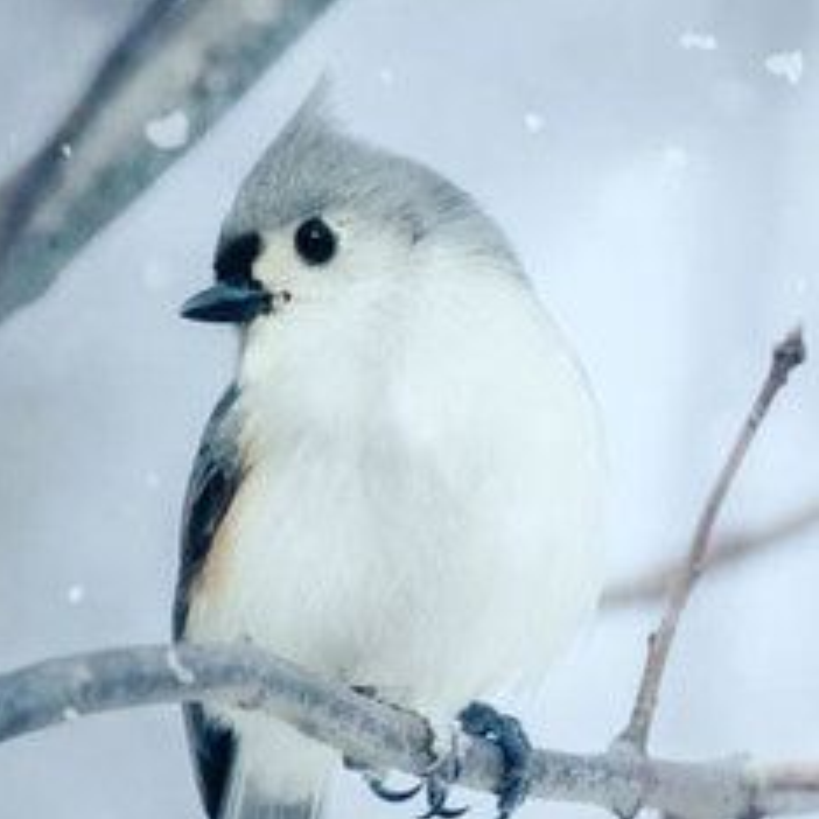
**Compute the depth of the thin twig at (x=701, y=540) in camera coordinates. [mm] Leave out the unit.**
519

